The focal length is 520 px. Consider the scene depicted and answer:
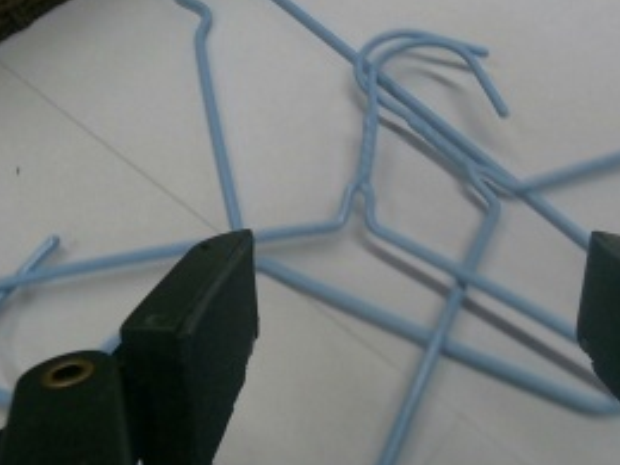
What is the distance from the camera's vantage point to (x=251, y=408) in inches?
6.88

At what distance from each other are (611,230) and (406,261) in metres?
0.082

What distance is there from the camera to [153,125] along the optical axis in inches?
9.66

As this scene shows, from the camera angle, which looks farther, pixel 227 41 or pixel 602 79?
pixel 227 41

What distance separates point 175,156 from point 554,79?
0.177 meters

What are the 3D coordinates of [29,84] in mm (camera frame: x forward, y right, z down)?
(267, -134, -71)

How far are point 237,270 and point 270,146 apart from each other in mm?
149

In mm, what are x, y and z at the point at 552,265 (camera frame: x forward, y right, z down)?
(186, 91, 13)

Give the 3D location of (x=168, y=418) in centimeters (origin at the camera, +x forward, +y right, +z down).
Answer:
(7.3, -1.9, 2.5)

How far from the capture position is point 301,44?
0.861 feet

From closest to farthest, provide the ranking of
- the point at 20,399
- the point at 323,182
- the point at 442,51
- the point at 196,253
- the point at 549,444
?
1. the point at 20,399
2. the point at 196,253
3. the point at 549,444
4. the point at 323,182
5. the point at 442,51

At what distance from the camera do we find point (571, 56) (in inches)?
9.41

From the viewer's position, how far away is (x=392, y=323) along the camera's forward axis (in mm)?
183

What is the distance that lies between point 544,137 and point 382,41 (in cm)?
9.3

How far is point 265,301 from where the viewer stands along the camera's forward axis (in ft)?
0.637

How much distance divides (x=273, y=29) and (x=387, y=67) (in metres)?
0.065

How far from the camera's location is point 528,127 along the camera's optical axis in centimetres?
22.0

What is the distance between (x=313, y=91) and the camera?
0.245 m

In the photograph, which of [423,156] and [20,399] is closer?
[20,399]

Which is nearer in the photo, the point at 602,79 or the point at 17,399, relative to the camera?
the point at 17,399

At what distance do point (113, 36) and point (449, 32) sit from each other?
172 mm

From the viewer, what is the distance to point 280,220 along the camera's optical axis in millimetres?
211

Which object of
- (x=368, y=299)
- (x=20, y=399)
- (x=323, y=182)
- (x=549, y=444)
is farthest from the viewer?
(x=323, y=182)
